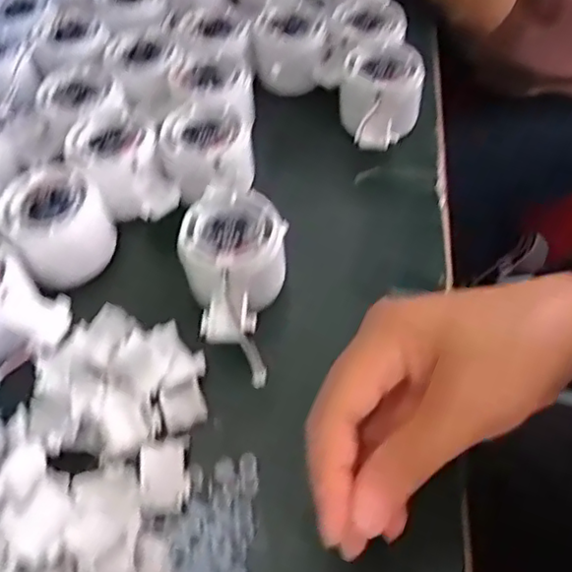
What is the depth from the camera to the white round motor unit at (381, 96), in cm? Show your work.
Opposite edges: (383, 44), (382, 151)
Real span across the line of sight: about 7.8 cm
Span in the image = sqrt((383 - 382)^2 + (151 - 44)^2) = 107 px
Focal length: about 620 px
Depth = focal length * real span / span in the image = 620 * 7.8 / 107 = 45.2 cm
